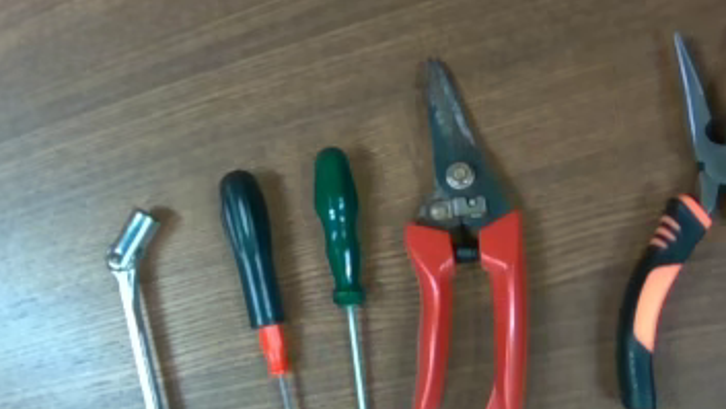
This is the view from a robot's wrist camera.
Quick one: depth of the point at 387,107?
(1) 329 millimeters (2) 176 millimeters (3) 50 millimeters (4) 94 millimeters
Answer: 1
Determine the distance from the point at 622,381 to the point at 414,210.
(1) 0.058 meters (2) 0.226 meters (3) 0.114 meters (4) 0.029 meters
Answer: 3
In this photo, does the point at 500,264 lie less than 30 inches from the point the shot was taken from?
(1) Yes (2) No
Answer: 1
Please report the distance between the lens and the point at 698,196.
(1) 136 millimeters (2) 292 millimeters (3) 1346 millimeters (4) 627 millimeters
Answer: 2
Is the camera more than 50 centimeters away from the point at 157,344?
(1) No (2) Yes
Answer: 1
